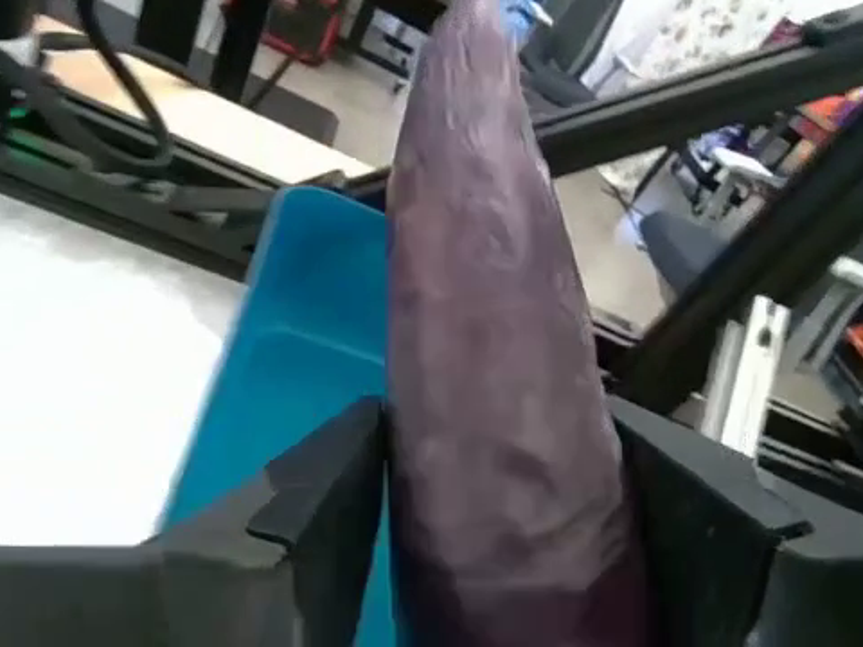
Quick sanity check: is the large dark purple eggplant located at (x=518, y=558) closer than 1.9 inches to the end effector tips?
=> Yes
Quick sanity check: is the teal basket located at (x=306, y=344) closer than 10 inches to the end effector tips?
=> Yes
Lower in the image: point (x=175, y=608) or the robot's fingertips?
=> Point (x=175, y=608)
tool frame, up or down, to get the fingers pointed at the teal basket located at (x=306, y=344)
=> Down
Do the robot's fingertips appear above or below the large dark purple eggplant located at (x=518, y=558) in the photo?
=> Above
